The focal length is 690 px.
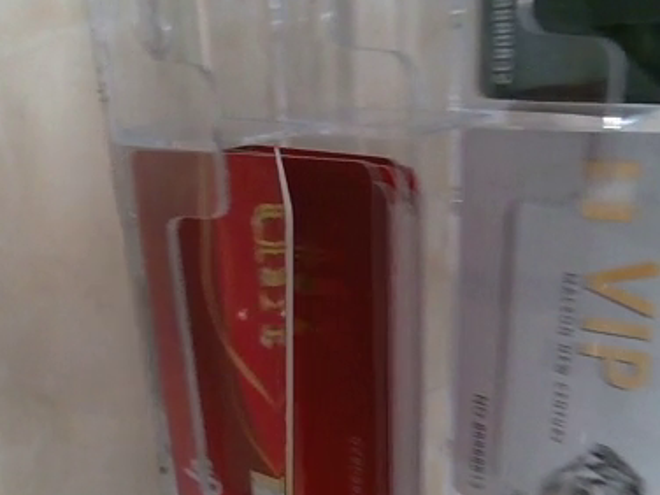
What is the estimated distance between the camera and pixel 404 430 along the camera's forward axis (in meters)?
0.128

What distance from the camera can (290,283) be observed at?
0.403 feet

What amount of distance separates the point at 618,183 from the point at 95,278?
0.334 ft

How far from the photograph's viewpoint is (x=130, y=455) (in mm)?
155

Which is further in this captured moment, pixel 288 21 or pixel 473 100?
pixel 288 21

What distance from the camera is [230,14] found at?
149 millimetres

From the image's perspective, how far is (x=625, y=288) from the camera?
0.423 ft

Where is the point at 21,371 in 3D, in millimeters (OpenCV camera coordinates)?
(-62, 25, 134)

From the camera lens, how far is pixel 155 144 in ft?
0.444

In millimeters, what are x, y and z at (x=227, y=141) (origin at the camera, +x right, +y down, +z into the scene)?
(-19, -19, 125)

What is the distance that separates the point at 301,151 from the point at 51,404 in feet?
0.247

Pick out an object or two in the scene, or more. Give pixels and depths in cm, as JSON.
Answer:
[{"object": "red card", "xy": [332, 364], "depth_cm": 12.6}, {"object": "silver vip card", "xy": [613, 364], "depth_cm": 13.4}]

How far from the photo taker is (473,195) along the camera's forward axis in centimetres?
13.5

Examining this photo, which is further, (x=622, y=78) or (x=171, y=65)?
(x=171, y=65)

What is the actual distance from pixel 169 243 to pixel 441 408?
67 mm

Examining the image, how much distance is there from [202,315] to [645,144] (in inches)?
3.41

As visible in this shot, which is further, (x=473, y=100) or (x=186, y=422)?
(x=186, y=422)

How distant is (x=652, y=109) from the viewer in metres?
0.119
